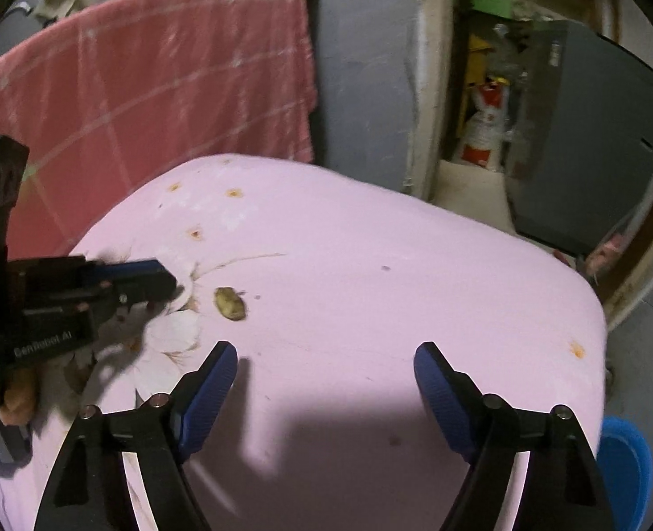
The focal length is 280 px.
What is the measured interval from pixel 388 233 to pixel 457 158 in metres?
1.388

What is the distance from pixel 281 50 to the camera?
358 mm

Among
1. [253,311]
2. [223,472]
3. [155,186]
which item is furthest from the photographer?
[155,186]

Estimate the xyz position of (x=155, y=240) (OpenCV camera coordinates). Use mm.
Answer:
(-136, -20, 188)

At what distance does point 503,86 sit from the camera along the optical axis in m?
0.926

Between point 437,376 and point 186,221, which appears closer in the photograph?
point 437,376

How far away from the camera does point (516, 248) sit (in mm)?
170

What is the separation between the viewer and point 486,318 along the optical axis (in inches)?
5.17

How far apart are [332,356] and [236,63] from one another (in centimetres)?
40.6

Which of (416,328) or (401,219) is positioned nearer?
(416,328)

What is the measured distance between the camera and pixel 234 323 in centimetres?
14.2

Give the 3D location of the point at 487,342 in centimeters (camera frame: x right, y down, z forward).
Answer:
(8.4, 4.0, 12.2)

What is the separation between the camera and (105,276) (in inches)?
4.85

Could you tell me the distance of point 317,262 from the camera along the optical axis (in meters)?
0.168

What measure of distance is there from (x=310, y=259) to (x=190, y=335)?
0.280ft

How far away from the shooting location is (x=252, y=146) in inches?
16.50

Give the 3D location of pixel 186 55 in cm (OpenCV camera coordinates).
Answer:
(-17.4, -26.6, 23.5)

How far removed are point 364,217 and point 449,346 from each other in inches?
4.28

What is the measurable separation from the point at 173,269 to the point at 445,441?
0.629 feet

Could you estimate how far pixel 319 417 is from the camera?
0.346ft

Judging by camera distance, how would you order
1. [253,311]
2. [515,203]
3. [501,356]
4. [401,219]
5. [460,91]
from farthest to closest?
[460,91], [515,203], [401,219], [253,311], [501,356]

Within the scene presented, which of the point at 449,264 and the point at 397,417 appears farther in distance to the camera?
the point at 449,264

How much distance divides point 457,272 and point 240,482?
6.35 inches
